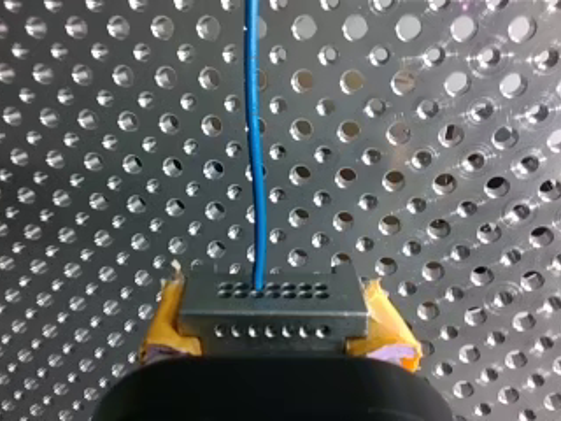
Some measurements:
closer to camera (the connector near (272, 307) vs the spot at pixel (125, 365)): The connector near (272, 307)
